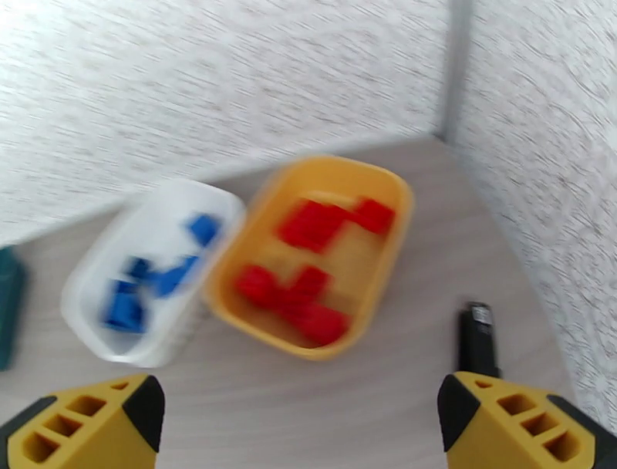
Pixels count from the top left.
Let me check the distance from point (382, 149) to the white tub at (173, 190). Use a full sentence.
=> The segment joining point (382, 149) and the white tub at (173, 190) has a length of 34.2 centimeters.
Check the photo: how much farther is point (382, 149) than point (172, 112)? Use a full sentence.
=> The depth offset of point (382, 149) relative to point (172, 112) is 8.1 centimeters.
Tell me which of point (527, 300) and the white tub at (173, 190) is more distant from the lens. Use a full sentence.
=> Between point (527, 300) and the white tub at (173, 190), the greater distance from the camera belongs to the white tub at (173, 190).
Work out whether point (48, 115) or point (561, 178) is the more distant one. Use a full sentence.
=> Between point (48, 115) and point (561, 178), the one lying at greater depth is point (48, 115).
what depth is the yellow tub at (397, 208) at
Use a full sentence.
=> The depth of the yellow tub at (397, 208) is 39.0 centimeters.
Distance of point (222, 32) from the lens? Use a full sentence.
=> The depth of point (222, 32) is 36.9 centimeters.
